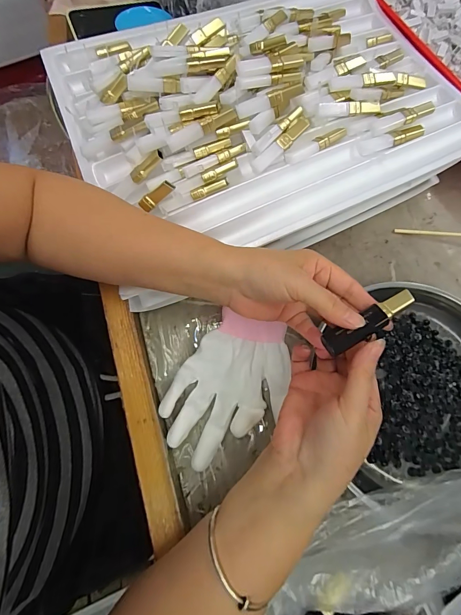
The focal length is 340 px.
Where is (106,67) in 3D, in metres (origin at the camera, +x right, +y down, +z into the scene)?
(-0.140, -0.271, 0.335)

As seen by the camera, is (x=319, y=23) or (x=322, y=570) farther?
(x=319, y=23)

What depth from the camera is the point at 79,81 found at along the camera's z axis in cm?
34.5

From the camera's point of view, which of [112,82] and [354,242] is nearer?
[112,82]

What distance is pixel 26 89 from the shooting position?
0.73 meters

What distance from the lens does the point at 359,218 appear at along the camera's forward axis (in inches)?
14.90

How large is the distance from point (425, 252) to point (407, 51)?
25.2 centimetres

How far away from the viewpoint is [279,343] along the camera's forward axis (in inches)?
14.46

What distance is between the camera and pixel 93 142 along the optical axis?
1.102ft

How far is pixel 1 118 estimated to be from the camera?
73.3 centimetres

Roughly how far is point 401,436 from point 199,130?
14.01 inches

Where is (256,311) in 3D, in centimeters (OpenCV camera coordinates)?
(2.4, -0.2, 29.7)

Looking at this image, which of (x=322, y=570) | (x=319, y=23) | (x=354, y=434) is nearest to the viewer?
(x=354, y=434)

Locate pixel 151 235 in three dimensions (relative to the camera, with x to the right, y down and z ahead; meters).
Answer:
(-0.067, -0.067, 0.290)

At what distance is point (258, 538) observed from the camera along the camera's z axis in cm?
26.8

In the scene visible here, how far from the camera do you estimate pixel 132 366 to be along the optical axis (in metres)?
0.37

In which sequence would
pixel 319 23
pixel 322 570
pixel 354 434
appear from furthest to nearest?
pixel 319 23 > pixel 322 570 > pixel 354 434

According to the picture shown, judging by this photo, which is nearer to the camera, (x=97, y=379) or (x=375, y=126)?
(x=375, y=126)

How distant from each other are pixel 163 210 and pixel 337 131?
0.20m

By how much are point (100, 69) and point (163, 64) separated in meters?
0.09

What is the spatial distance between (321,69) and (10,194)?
13.18 inches

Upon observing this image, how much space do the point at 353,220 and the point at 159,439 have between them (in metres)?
0.30

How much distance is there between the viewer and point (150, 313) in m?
0.40
